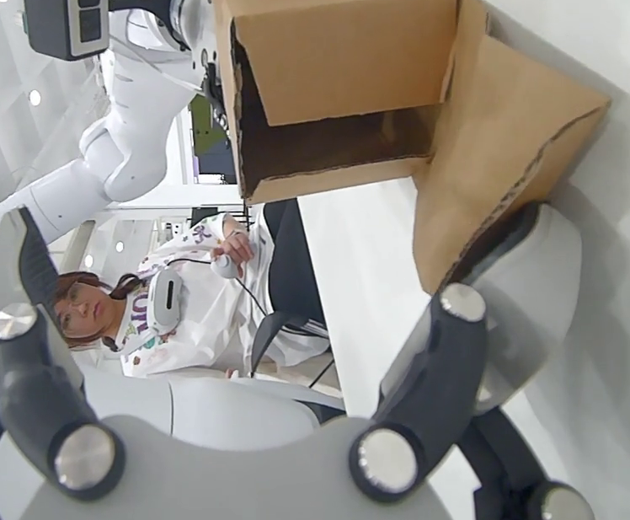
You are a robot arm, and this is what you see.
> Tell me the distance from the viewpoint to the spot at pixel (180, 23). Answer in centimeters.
About 23 cm
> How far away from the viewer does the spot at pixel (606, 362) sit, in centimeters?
About 10 cm
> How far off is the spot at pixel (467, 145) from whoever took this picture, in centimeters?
About 11 cm
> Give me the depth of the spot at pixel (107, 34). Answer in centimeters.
About 20 cm
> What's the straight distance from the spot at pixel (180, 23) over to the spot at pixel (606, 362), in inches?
About 11 in
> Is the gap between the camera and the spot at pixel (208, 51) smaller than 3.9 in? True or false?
False
